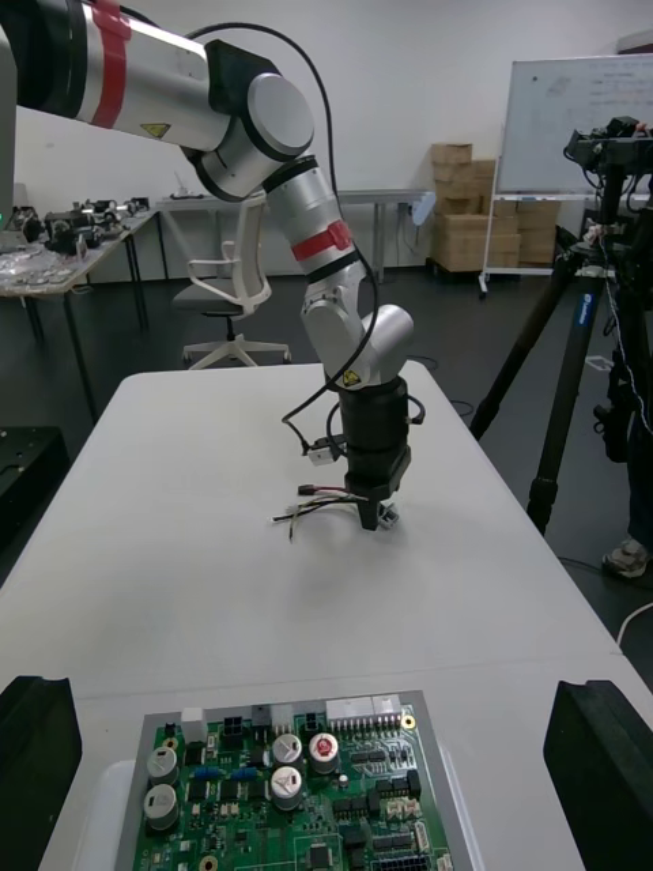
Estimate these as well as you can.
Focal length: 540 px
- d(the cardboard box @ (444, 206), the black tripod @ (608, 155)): 4.067 m.
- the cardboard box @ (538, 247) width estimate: 0.280 m.
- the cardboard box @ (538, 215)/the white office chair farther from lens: The cardboard box.
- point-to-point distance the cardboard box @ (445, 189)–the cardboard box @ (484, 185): 0.328 m.
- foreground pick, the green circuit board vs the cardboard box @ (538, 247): The green circuit board.
